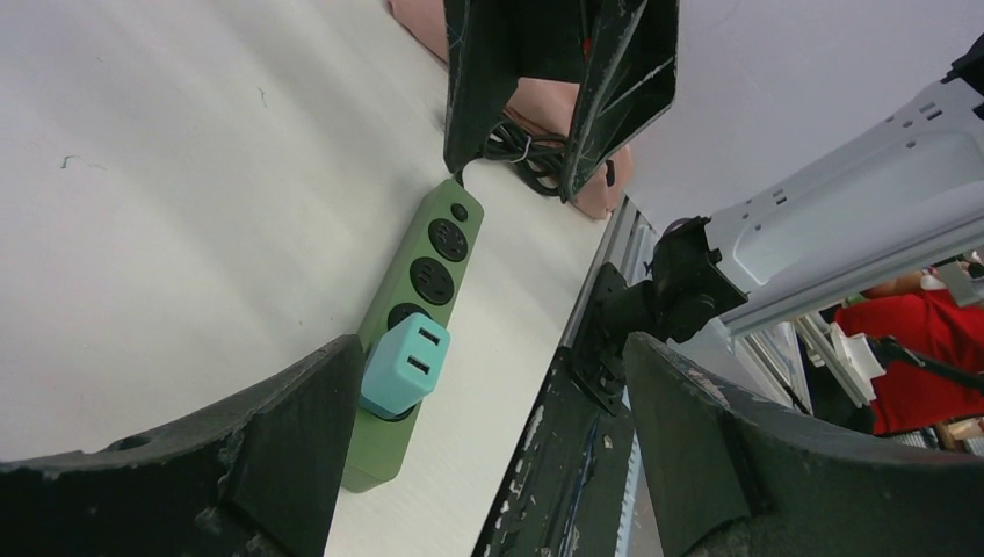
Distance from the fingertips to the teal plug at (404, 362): 0.101 m.
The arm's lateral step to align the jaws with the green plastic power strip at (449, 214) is 0.036 m to the left.
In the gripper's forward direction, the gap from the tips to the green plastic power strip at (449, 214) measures 0.211 m.
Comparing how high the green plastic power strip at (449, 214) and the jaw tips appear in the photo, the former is higher.
